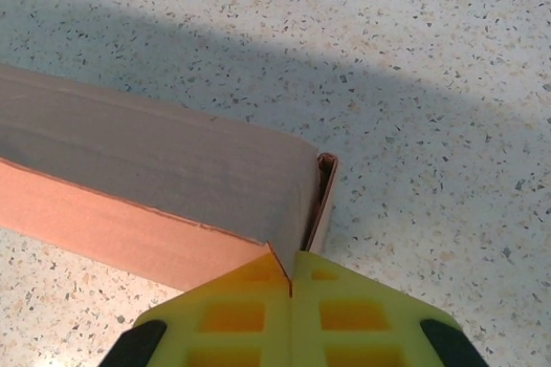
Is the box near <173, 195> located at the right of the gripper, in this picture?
No
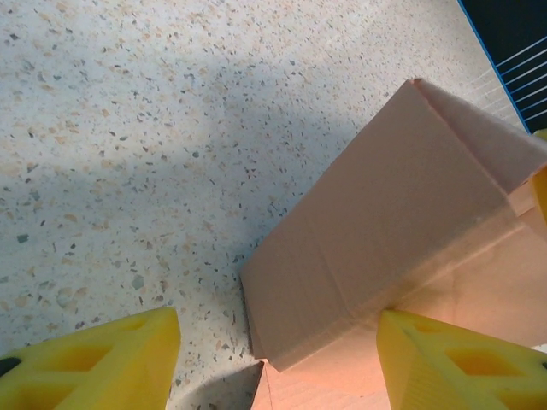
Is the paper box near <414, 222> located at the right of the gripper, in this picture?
Yes
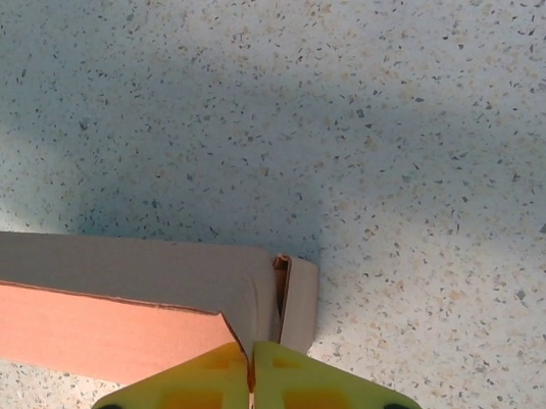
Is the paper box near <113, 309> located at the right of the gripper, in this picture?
No
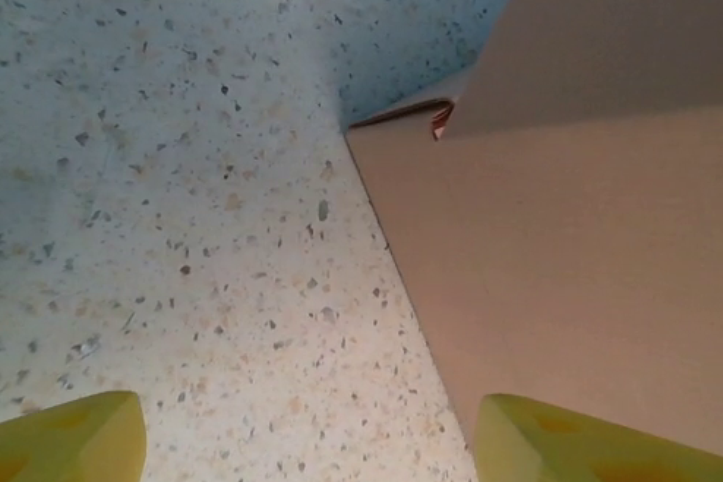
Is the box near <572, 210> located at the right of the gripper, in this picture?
Yes
